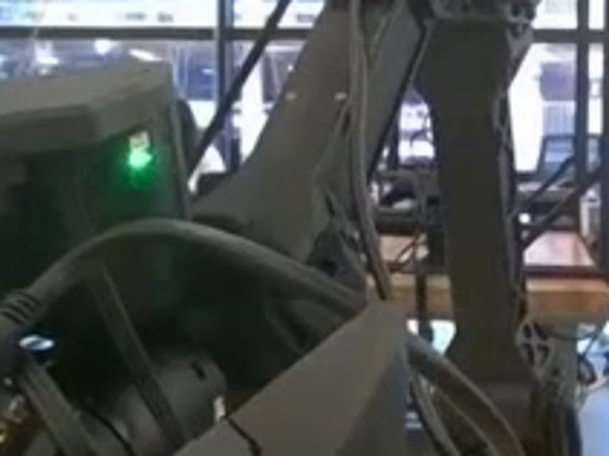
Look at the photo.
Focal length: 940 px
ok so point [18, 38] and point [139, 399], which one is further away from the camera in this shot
Point [18, 38].
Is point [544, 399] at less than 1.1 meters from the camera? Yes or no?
Yes.
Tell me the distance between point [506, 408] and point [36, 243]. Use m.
0.391 meters.
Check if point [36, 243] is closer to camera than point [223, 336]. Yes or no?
Yes.
